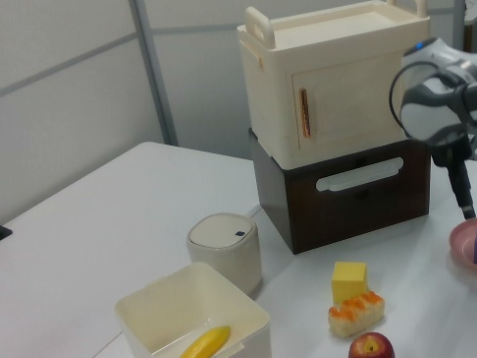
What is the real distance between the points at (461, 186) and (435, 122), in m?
0.213
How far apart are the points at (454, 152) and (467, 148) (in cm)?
2.9
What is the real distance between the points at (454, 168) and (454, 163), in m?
0.010
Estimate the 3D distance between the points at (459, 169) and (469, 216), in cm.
9.7
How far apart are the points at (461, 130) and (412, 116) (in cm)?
17.1
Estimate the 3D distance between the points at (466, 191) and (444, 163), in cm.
6.7
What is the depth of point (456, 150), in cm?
110.6
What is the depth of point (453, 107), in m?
0.892
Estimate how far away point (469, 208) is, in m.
1.143
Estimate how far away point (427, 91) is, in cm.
93.8
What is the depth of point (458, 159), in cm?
111.5
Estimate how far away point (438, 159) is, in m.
1.130
